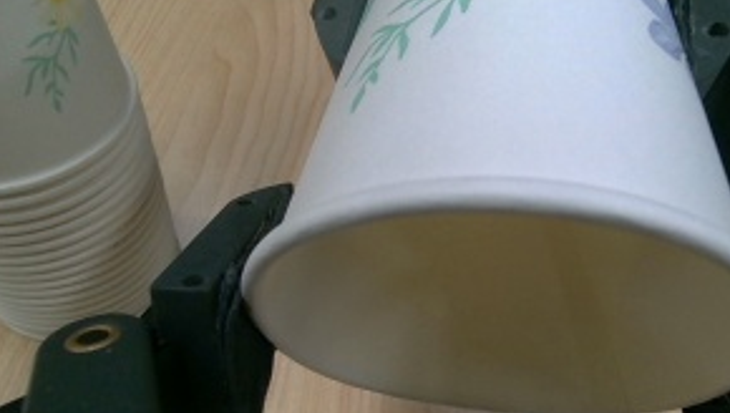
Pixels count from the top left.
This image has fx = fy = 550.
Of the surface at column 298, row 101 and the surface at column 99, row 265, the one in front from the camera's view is the surface at column 99, row 265.
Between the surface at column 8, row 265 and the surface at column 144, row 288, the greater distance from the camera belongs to the surface at column 144, row 288.
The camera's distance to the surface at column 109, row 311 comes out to 0.22 metres.
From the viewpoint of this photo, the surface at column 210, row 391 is 0.08 metres away.
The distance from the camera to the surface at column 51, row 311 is 0.20 metres.
